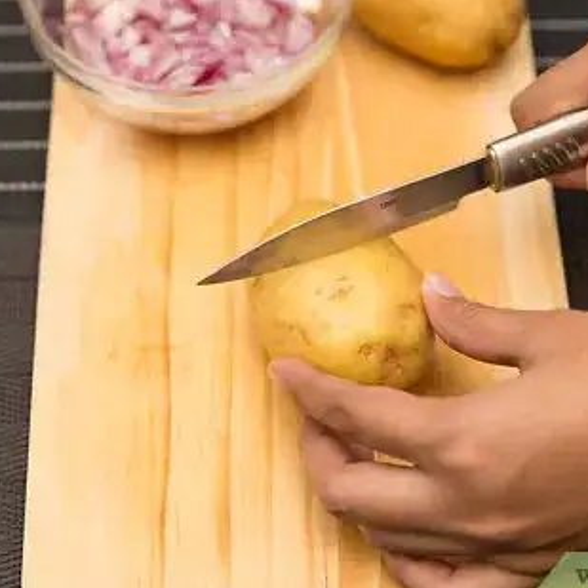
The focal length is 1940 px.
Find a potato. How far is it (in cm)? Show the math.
Position in the image: (345, 311)
Edge pixels: (263, 274), (431, 351)
Size in the image = √((431 − 263)² + (351 − 274)²) = 185 px
Physical size ≈ 6.9 cm
Depth = focal length × physical size / size in the image = 1940 × 6.9 / 185 = 72.4 cm
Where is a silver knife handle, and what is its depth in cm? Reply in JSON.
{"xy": [552, 145], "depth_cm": 74.0}
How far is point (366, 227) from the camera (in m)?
0.738
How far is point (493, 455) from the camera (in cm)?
66.6
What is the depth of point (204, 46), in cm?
81.7
